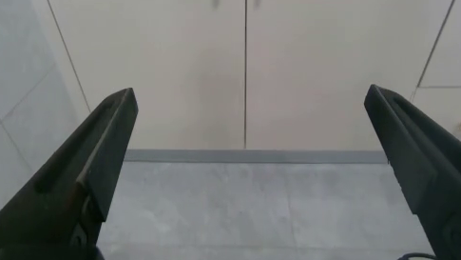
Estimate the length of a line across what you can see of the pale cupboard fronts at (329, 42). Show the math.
Real size ≈ 39.6 cm
Edges: (248, 42), (433, 42)
Apparent size = 433 - 248 = 185 px
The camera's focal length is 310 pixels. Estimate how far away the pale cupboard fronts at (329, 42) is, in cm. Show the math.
Depth = focal length * real size / apparent size = 310 * 39.6 / 185 = 66.4 cm
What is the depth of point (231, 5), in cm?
61.9
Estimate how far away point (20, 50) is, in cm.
63.9
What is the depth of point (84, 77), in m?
0.739
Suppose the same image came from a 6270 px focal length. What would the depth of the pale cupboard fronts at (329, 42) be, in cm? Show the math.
Depth = focal length * real size / apparent size = 6270 * 39.6 / 185 = 1342.1 cm
